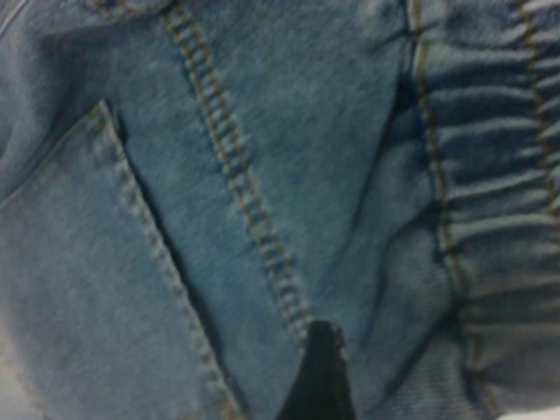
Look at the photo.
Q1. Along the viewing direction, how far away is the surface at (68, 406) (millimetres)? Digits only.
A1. 248

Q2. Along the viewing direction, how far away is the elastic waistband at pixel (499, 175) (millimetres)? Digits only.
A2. 134

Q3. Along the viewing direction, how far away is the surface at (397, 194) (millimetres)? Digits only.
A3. 146

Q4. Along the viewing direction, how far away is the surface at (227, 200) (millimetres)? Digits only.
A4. 175

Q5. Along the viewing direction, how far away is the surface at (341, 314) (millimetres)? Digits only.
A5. 161

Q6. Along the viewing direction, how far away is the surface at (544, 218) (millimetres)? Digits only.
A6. 131

